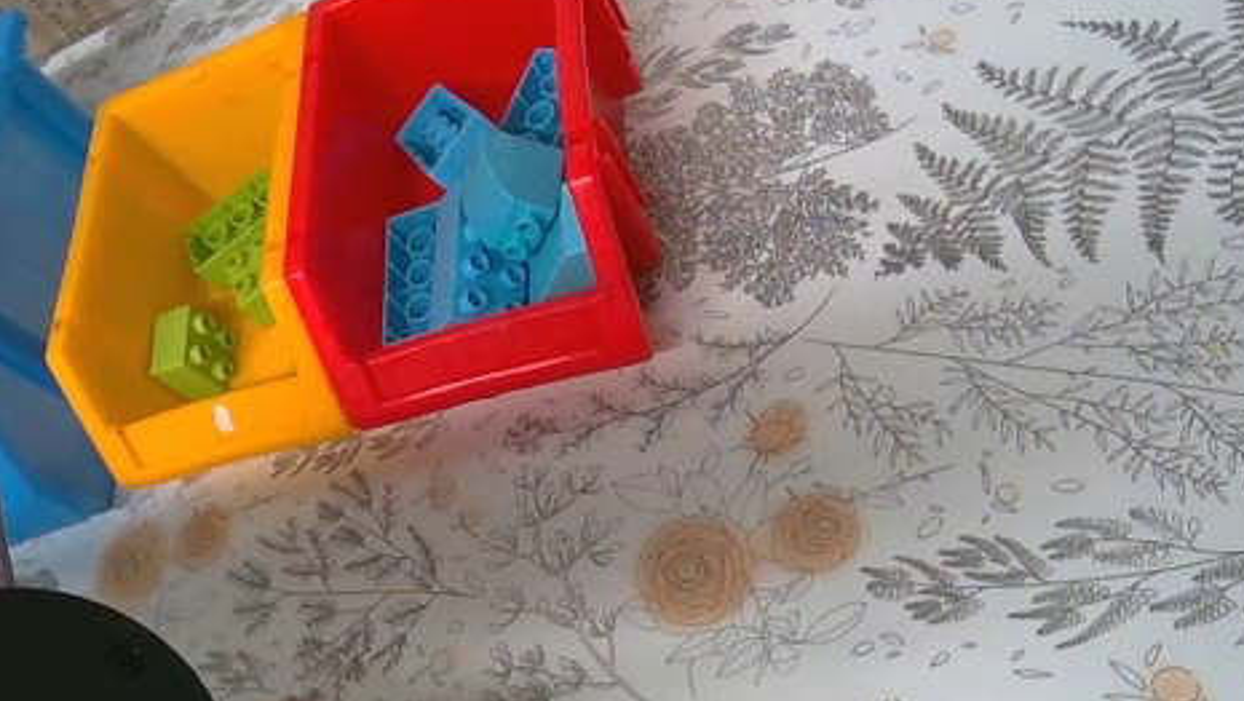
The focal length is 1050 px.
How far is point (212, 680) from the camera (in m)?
0.425
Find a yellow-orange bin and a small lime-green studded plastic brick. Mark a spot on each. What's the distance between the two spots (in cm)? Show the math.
Yellow-orange bin: at (210, 124), depth ≈ 48.7 cm
Small lime-green studded plastic brick: at (191, 343), depth ≈ 46.3 cm
Gap across the image ≈ 10.5 cm
Depth gap = 48.7 − 46.3 = 2.4 cm
Distance = √(gap across the image² + depth gap²) = √(10.5² + 2.4²) = 10.8 cm
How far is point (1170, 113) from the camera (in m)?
0.331
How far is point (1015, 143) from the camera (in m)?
0.352
